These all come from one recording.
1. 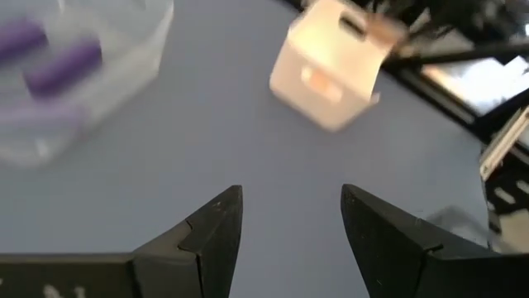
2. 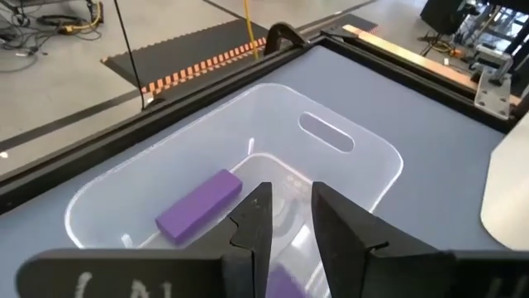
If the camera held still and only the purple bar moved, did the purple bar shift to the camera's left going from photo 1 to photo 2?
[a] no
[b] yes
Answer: a
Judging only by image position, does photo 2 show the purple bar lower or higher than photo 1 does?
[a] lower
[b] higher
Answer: a
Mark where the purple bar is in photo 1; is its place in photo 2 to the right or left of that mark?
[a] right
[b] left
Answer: a
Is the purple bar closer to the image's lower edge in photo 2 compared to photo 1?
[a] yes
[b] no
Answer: a
